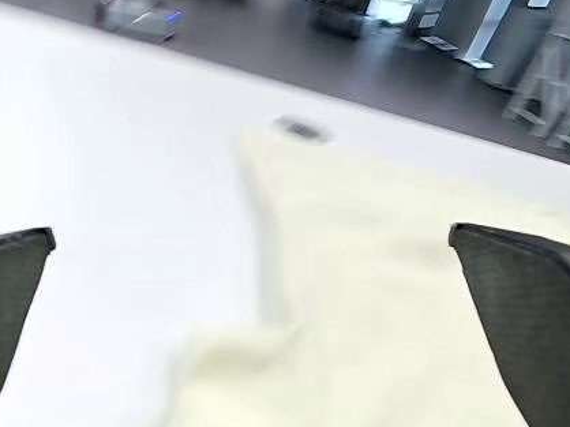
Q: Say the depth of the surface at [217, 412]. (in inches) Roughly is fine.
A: Around 6 in.
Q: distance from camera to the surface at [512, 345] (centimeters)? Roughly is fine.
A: Around 8 cm.
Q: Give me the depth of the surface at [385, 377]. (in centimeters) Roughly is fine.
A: 18 cm.
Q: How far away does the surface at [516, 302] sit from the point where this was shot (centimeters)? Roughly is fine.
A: About 8 cm.
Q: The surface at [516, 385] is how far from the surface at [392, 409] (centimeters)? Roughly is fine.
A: 10 cm
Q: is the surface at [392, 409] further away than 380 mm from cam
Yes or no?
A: no
